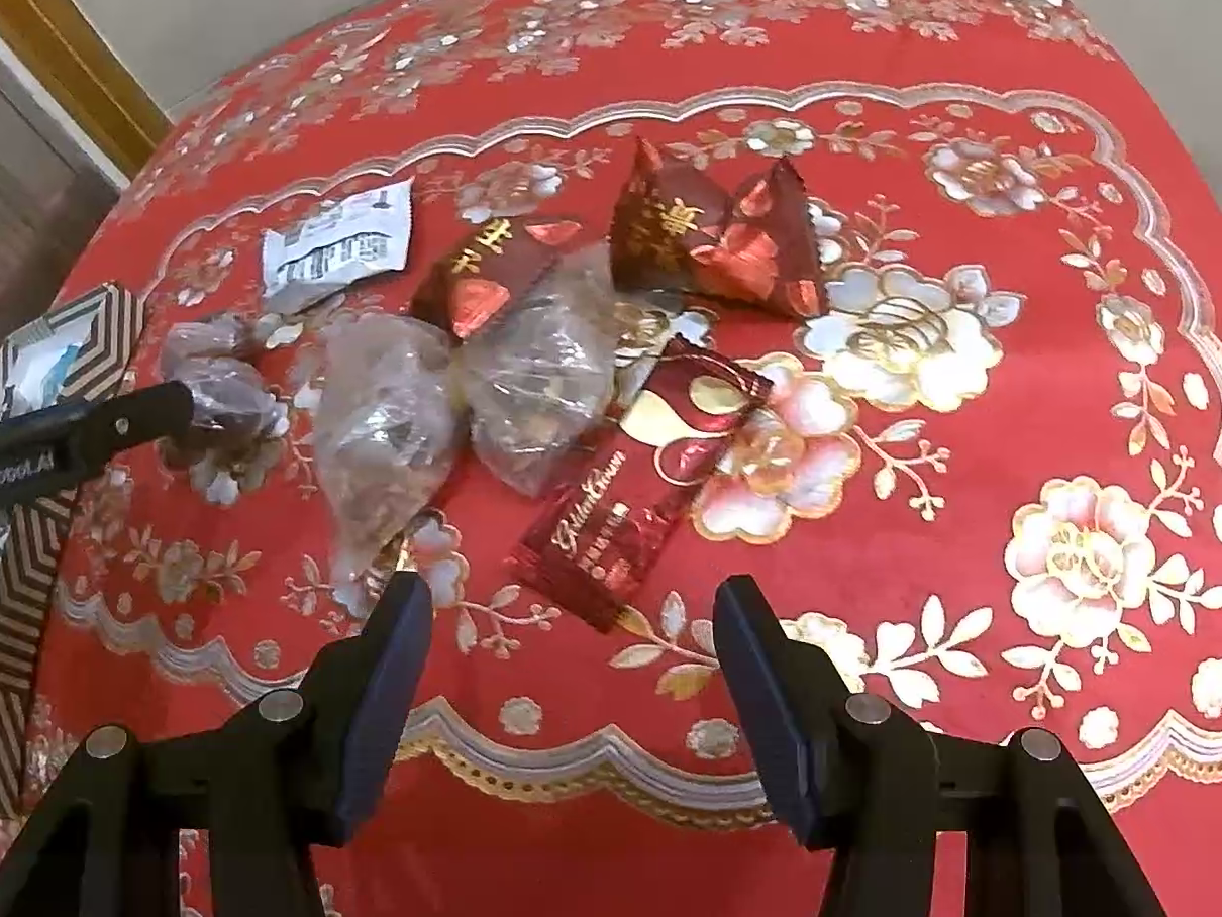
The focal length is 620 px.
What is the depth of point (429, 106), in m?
0.325
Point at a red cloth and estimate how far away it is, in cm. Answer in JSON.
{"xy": [1007, 484], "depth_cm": 13.9}
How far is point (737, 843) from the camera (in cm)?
12.4
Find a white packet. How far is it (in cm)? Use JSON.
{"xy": [350, 242], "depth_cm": 25.2}
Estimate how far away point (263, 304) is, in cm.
28.3
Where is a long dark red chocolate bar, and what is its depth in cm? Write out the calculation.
Location: (603, 529)
Edge pixels: (554, 600), (720, 355)
Apparent size = sqrt((720 - 554)^2 + (600 - 355)^2) = 296 px
True size: about 8.5 cm
Depth = focal length * true size / apparent size = 620 * 8.5 / 296 = 17.8 cm
